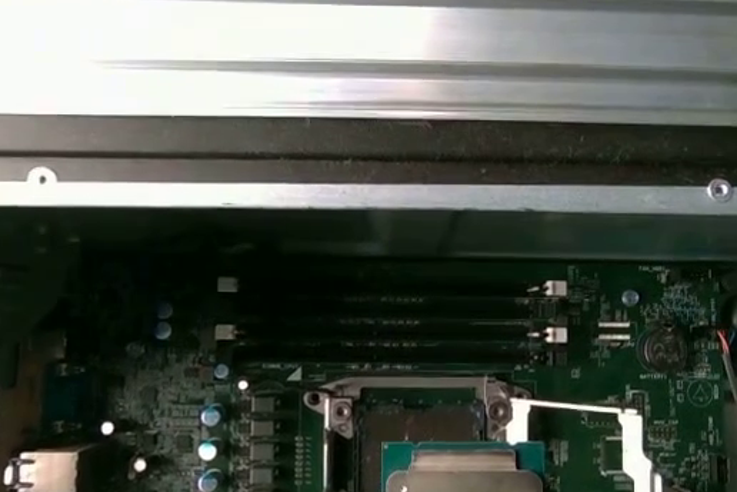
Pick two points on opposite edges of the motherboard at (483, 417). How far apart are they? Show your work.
Physical size: about 29.8 cm
Opposite edges: (49, 441), (721, 405)
Size in pixels = sqrt((721 - 49)^2 + (441 - 405)^2) = 673 px
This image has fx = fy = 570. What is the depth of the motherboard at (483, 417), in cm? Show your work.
Distance = focal length * physical size / size in pixels = 570 * 29.8 / 673 = 25.2 cm
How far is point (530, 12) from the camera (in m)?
0.297
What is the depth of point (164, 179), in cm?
11.2
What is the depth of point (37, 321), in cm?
20.7
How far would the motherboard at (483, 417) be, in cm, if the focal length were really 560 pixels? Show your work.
Distance = focal length * physical size / size in pixels = 560 * 29.8 / 673 = 24.8 cm
